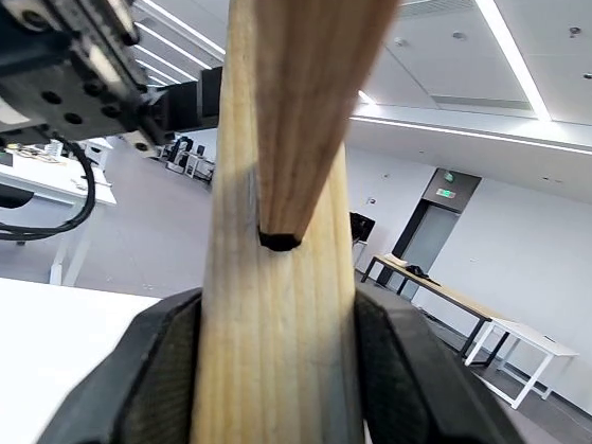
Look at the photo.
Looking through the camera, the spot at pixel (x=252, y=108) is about 10.4 cm away.
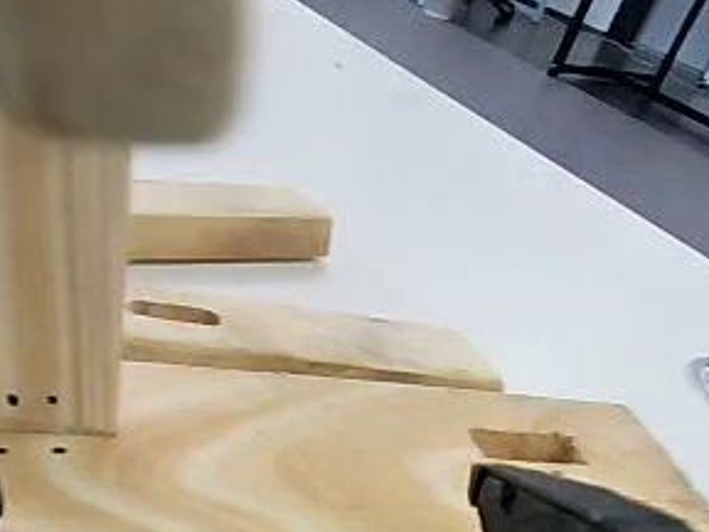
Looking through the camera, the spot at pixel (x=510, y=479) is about 9.3 cm away.
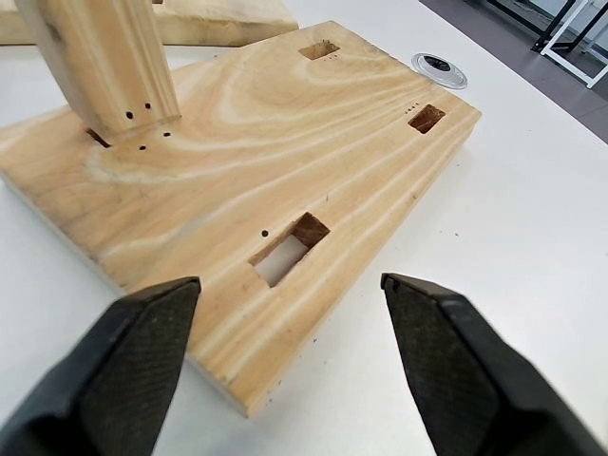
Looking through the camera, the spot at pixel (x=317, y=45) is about 24.5 cm away.
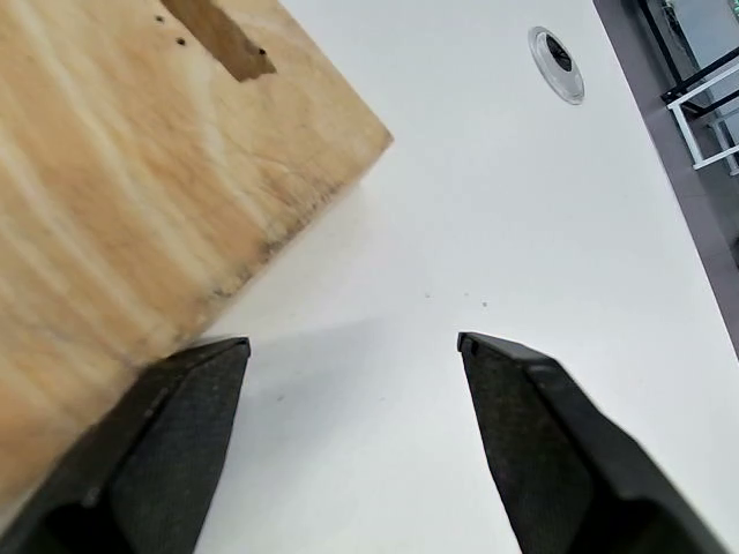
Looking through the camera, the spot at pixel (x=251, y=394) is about 10.5 cm away.
